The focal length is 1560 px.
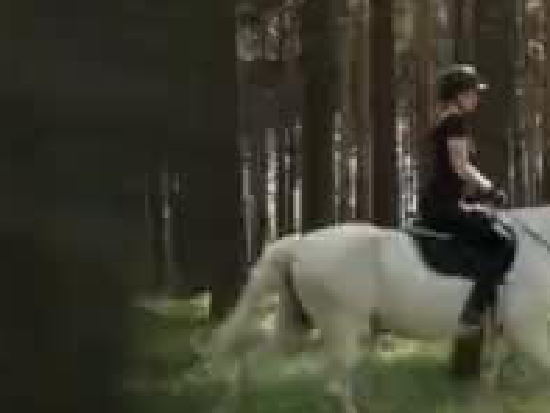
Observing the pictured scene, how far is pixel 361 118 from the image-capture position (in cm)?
3536

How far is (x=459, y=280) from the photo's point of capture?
11499mm

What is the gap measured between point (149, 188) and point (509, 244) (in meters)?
10.8

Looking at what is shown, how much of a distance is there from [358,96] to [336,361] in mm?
24590

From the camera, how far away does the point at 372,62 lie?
19981mm

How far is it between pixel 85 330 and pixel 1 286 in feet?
0.20

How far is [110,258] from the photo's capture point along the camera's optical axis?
919 mm

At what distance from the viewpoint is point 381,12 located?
19671mm

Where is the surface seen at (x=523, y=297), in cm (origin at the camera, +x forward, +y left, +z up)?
(1161, -186, -68)

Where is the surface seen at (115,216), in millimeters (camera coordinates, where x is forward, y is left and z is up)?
(923, 93, -5)

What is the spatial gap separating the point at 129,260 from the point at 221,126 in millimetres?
104

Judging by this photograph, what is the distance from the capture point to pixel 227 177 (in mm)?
1029

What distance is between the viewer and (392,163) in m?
20.5

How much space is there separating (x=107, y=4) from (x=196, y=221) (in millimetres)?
182

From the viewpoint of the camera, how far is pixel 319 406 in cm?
1235

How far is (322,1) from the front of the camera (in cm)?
1917

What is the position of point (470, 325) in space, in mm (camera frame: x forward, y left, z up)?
(11699, -1469, -891)

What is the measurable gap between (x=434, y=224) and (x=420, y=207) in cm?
17
